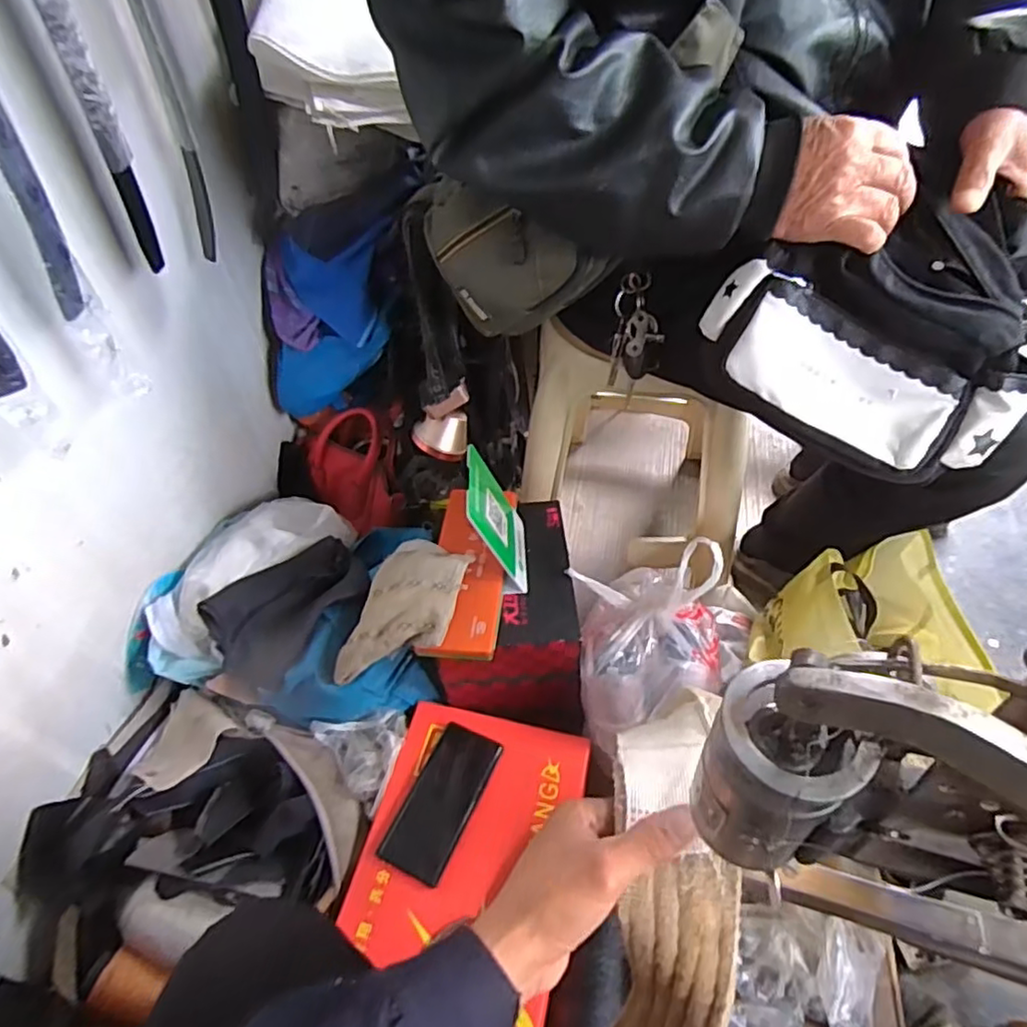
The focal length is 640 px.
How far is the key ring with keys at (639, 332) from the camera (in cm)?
62.9
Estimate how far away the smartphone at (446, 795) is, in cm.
70.2
